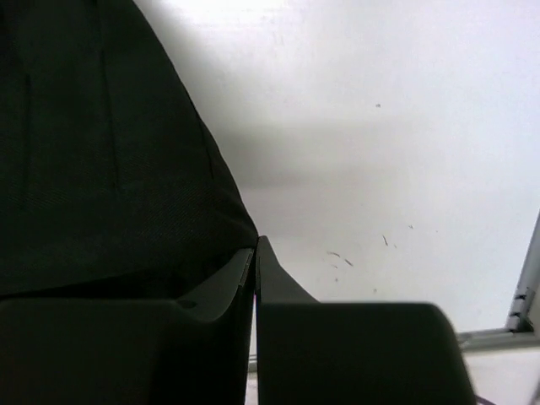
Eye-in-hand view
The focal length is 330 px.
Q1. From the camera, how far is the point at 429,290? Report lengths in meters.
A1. 0.400

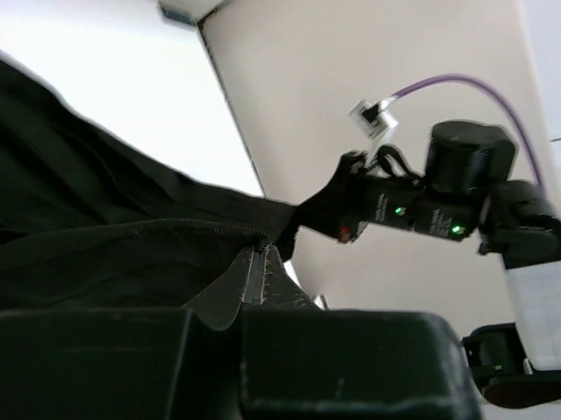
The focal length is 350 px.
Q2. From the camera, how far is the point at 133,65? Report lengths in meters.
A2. 0.521

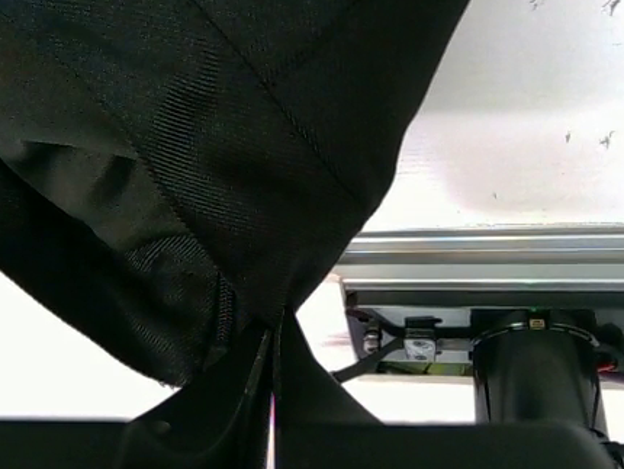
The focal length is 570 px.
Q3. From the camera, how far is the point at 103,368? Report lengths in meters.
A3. 0.434

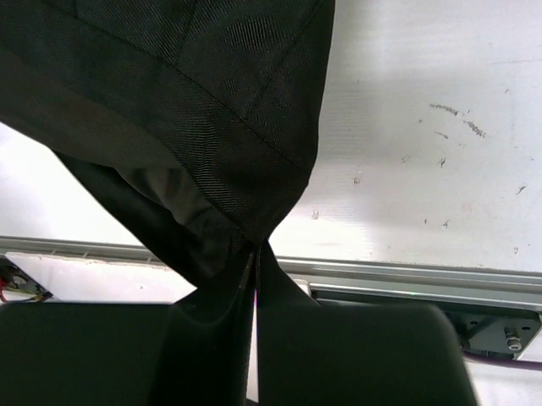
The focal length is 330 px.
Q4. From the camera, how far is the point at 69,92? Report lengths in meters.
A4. 0.174

